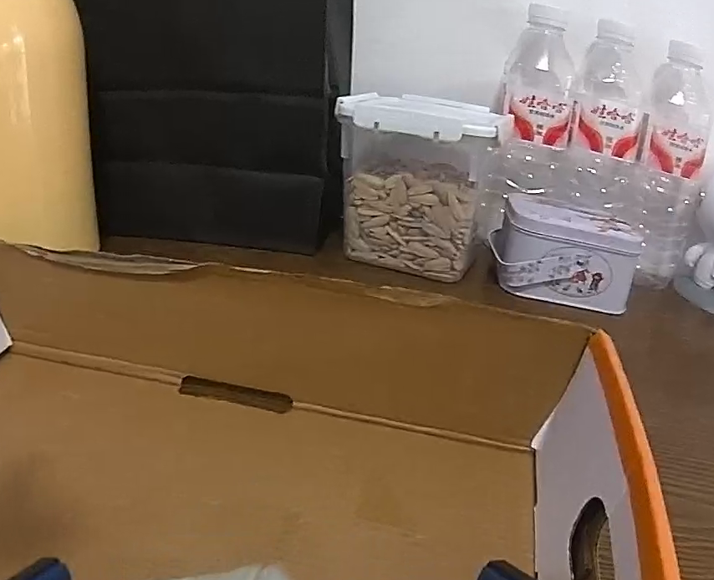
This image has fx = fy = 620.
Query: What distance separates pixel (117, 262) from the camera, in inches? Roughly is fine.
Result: Pixel (117, 262) appears at a camera distance of 12 in.
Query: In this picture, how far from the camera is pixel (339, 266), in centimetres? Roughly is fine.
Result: The depth of pixel (339, 266) is 49 cm.
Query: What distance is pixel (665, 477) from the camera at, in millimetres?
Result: Relative to the camera, pixel (665, 477) sits at a depth of 286 mm.
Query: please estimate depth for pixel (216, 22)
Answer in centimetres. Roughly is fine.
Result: Pixel (216, 22) sits 45 cm from the camera.
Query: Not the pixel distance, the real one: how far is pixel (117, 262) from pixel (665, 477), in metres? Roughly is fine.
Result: From pixel (117, 262) to pixel (665, 477) it is 0.30 m.
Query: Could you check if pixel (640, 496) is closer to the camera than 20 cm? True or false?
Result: true
